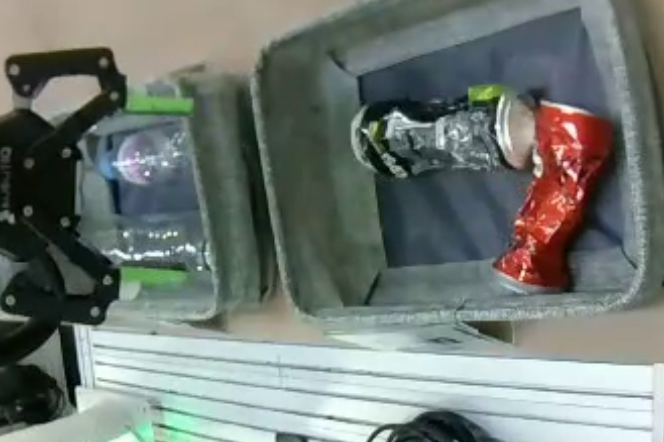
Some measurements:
Measure the width of the dark can near (481, 132) from the image. Answer in centimetres. Round it.
Answer:
5 cm
